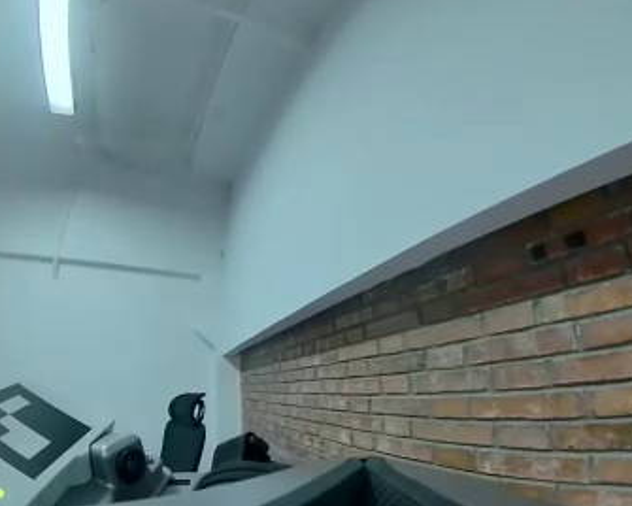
**Question:** Does the point at 466,431 sit beyond the 9 in mark from the camera?
**Answer:** Yes

**Question:** Determine whether the point at 304,297 or the point at 253,367 is closer to the camera.
**Answer:** The point at 304,297

**Question:** Any idea how far the point at 253,367 is from the point at 570,352?
**Answer:** Approx. 77.4 in

**Question:** How far back from the lens is the point at 276,423?
**Answer:** Approx. 56.5 in

**Question:** Give me the depth of the point at 570,352.
**Answer:** Approx. 13.6 in

**Question:** What's the z-distance of the point at 291,301 from the camera?
**Answer:** Approx. 43.3 in

**Question:** How far is the point at 498,320 from me, looking through this camera?
**Answer:** Approx. 19.3 in

